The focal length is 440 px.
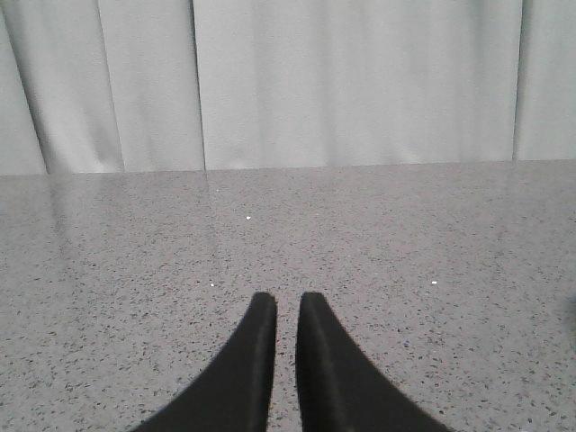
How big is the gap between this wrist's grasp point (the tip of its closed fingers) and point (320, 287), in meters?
0.217

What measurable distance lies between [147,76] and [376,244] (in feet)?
1.305

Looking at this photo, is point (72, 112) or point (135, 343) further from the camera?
point (72, 112)

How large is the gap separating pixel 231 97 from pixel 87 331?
390mm

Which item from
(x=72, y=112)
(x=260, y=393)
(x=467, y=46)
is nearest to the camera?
(x=260, y=393)

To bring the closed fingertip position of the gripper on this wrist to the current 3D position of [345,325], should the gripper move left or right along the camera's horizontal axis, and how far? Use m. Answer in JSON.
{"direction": "right", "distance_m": 0.037}

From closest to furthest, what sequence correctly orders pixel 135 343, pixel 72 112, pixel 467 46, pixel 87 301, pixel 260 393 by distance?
pixel 260 393 < pixel 135 343 < pixel 87 301 < pixel 467 46 < pixel 72 112

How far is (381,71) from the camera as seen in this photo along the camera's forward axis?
2.003 ft

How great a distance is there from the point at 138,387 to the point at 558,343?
0.239m

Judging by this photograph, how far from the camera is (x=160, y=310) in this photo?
12.27 inches

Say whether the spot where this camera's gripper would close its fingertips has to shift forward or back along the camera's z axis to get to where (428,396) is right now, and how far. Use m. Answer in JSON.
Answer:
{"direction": "forward", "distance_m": 0.110}

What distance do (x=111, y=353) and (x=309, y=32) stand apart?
463 mm

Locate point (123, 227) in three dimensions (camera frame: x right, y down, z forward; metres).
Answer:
(-0.170, 0.030, 0.459)

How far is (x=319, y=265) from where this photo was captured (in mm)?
361

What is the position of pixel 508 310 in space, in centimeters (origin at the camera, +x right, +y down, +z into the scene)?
(14.4, 7.3, 29.4)

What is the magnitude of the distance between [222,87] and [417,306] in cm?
41.5

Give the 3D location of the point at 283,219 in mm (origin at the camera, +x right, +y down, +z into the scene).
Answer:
(-6, 22, 460)

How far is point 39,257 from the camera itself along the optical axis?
0.400m

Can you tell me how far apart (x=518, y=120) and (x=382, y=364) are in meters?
0.491

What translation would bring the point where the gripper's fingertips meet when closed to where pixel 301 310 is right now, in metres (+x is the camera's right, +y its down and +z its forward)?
(0.003, -0.007, -0.014)

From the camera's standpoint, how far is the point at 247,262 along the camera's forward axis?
372 mm

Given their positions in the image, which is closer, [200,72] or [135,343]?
[135,343]

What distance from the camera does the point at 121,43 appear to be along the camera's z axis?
0.586 metres

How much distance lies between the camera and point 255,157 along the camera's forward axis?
2.095 ft

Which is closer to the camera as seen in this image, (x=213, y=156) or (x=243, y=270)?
(x=243, y=270)

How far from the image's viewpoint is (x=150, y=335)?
0.286 m

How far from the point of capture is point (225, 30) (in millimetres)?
577
